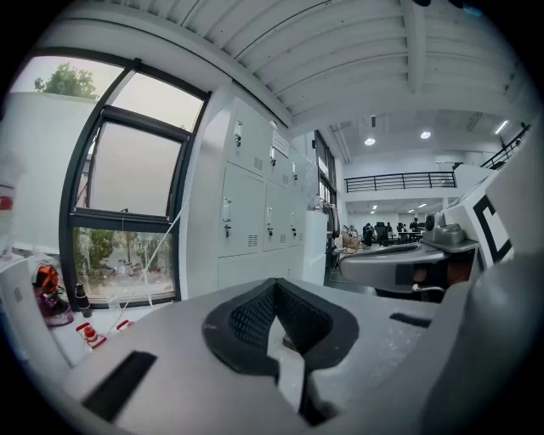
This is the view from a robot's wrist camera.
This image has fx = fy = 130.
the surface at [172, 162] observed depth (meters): 0.95
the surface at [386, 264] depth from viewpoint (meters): 0.08
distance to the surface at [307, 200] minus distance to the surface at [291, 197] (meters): 0.25
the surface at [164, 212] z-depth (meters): 0.92
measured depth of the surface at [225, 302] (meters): 0.06
